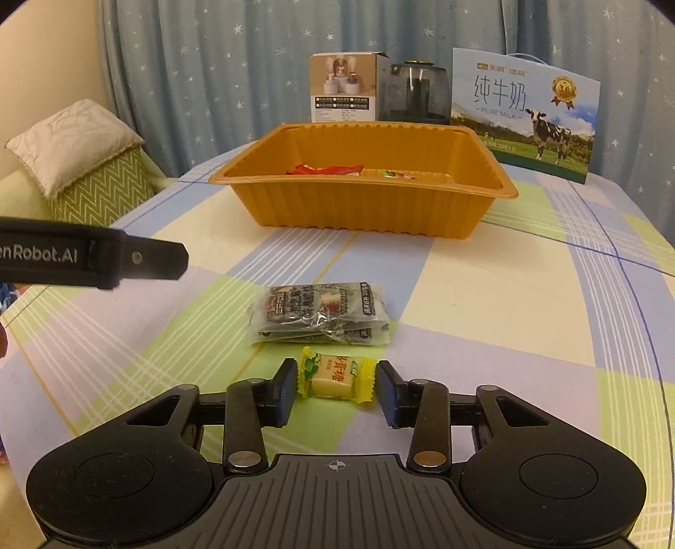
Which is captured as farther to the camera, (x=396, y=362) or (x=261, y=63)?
(x=261, y=63)

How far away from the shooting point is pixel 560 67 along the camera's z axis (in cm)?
41.5

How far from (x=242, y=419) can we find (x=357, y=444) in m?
0.090

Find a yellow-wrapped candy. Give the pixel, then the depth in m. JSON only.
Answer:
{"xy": [335, 378], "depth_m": 0.158}

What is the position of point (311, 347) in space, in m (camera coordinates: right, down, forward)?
(-0.016, 0.034, 0.191)

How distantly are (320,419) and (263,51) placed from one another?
0.973 metres

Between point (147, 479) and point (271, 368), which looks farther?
point (271, 368)

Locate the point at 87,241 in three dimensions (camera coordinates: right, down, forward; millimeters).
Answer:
(-85, -17, 82)

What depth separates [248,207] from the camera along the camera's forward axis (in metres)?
0.295

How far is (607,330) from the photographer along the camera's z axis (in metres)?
0.180

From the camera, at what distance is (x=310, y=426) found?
152 millimetres

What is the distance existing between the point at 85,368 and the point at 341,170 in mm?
295

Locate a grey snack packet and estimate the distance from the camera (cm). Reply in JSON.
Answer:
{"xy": [320, 312], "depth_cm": 18.6}

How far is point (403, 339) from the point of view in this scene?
19.5 centimetres

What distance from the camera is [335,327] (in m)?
0.183

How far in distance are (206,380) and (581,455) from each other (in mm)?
185

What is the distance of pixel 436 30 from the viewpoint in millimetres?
557

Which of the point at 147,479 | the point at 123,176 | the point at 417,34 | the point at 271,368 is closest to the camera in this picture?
the point at 147,479

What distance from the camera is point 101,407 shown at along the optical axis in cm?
15.4
